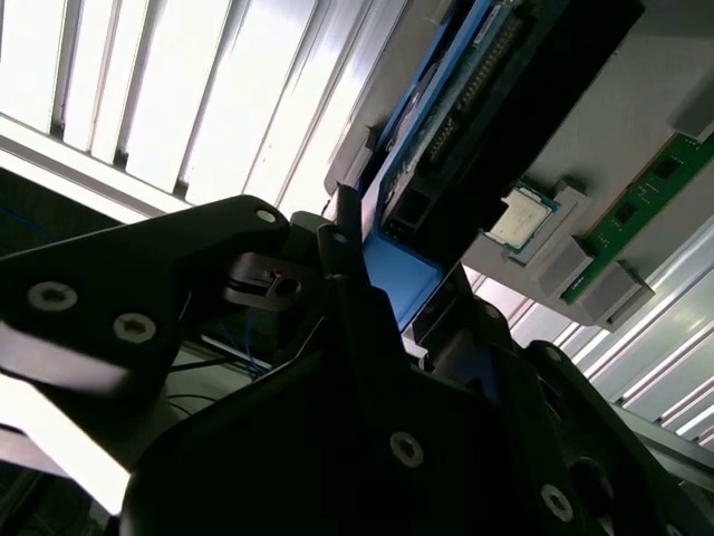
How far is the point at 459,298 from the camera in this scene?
122 millimetres

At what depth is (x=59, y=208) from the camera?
1235mm

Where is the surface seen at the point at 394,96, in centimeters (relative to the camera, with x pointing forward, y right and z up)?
(23.4, 2.1, 9.0)

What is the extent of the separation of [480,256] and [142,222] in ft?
0.729

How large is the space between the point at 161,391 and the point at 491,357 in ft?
0.215

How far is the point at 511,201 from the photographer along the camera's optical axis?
243 millimetres

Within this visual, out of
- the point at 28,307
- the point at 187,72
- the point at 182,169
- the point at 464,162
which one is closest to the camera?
the point at 28,307

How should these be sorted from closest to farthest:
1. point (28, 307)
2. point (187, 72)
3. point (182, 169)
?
1. point (28, 307)
2. point (187, 72)
3. point (182, 169)

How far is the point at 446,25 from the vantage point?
0.204m

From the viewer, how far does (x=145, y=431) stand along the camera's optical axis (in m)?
0.062

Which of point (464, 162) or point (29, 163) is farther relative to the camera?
point (29, 163)

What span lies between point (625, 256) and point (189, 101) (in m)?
0.275

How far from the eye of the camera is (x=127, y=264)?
7.6cm

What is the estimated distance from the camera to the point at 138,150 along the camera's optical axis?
0.880ft

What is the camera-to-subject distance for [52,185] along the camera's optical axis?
284 millimetres

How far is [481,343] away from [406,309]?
0.024 metres

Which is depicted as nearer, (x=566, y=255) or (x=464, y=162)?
(x=464, y=162)

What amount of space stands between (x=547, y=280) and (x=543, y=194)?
0.053m

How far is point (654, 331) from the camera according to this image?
0.995 feet

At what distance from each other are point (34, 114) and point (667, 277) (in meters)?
0.406

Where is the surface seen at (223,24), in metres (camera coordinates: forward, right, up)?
(0.228, -0.069, 0.126)

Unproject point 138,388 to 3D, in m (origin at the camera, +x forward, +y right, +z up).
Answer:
(0.062, -0.031, -0.017)

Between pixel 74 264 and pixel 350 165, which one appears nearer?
pixel 74 264
